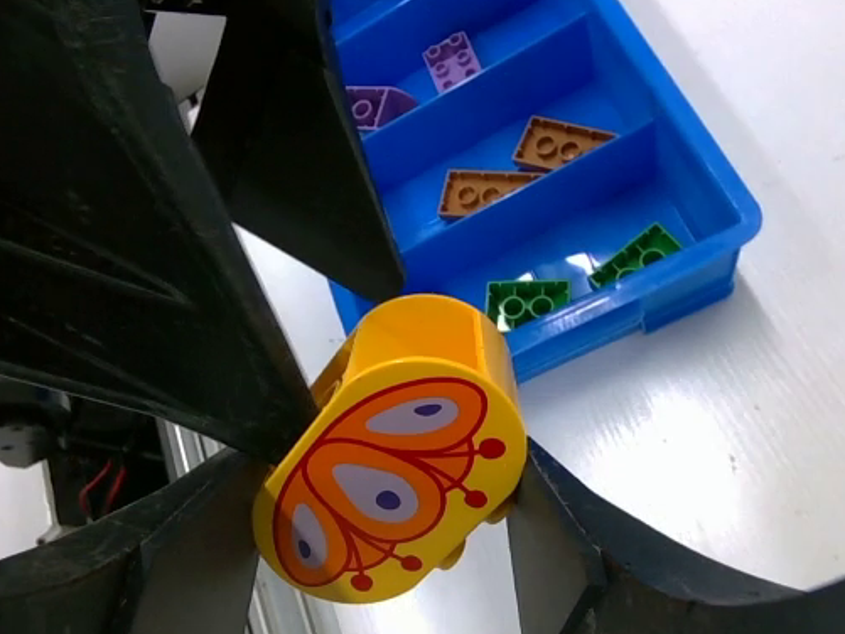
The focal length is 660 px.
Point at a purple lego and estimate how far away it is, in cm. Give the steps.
Position in the image: (451, 58)
Edges: (430, 72), (472, 51)
Apparent span = sqrt((472 - 430)**2 + (72 - 51)**2) = 47 px
Actual span ~ 3.1 cm
Depth = focal length * actual span / apparent span = 660 * 3.1 / 47 = 43.5 cm
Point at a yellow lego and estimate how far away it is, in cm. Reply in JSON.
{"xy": [414, 452], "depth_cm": 11.9}
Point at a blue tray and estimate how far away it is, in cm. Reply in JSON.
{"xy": [562, 56], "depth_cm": 39.2}
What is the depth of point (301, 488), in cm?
12.3
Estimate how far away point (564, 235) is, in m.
0.396
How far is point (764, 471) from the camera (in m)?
0.333
